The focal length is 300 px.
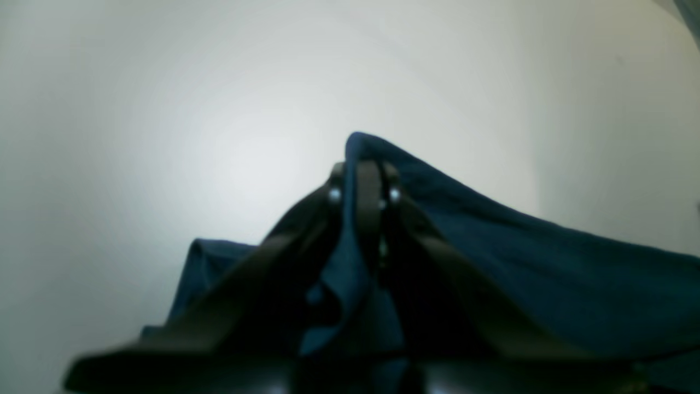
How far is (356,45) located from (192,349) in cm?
24.3

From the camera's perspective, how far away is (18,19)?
0.172m

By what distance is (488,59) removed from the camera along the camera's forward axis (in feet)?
0.892

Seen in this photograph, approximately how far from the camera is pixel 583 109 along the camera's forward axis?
28.3 cm

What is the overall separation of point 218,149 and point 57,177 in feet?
0.268

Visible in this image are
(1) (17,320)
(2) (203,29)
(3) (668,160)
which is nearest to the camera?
(1) (17,320)

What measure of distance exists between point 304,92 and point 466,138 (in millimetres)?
132

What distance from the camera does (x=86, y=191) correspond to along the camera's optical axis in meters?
0.158

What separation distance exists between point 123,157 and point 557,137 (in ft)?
1.085

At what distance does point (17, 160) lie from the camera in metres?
0.153

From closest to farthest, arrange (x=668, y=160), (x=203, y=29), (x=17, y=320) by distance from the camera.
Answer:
(x=17, y=320) → (x=203, y=29) → (x=668, y=160)

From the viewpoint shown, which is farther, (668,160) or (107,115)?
(668,160)

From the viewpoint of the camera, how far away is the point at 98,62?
0.177 meters

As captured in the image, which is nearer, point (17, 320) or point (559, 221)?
point (17, 320)

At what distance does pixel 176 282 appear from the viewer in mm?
157

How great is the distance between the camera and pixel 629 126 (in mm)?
288

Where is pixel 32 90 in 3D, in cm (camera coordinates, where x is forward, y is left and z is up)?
(16.4, 18.3, 6.2)

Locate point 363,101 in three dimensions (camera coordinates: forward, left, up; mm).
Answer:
(224, -6, 74)

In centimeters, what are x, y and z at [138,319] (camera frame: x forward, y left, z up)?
(15.0, 11.1, -6.1)

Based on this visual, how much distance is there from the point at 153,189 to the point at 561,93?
34.6 cm

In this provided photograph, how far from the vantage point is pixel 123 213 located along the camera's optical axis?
160 mm

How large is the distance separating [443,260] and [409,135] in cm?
16.8
